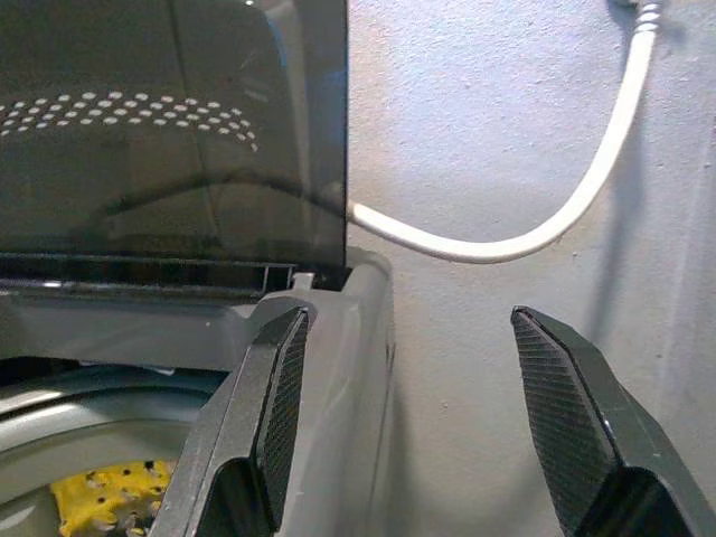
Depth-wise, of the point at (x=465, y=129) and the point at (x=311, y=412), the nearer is the point at (x=311, y=412).
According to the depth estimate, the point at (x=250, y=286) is 39cm from the camera.
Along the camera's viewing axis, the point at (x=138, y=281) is 41cm out.
